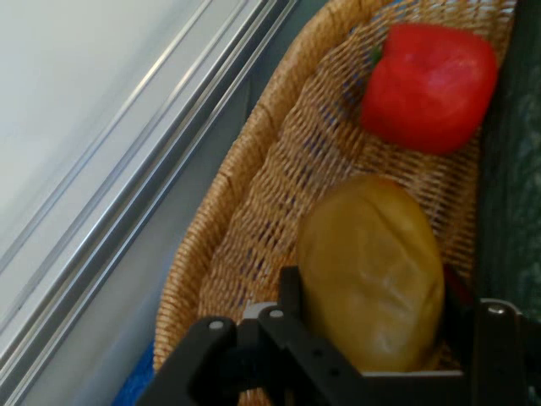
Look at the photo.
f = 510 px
What's the grasp width for the red pepper @ (433, 80)?
[A] 6cm
[B] 3cm
[C] 13cm
[D] 1cm
Answer: [A] 6cm
Looking at this photo, what's the depth of the basket @ (301, 143)?
[A] 31cm
[B] 16cm
[C] 115cm
[D] 59cm
Answer: [A] 31cm
depth from camera for the red pepper @ (433, 80)
[A] 42cm
[B] 16cm
[C] 26cm
[D] 10cm
Answer: [C] 26cm
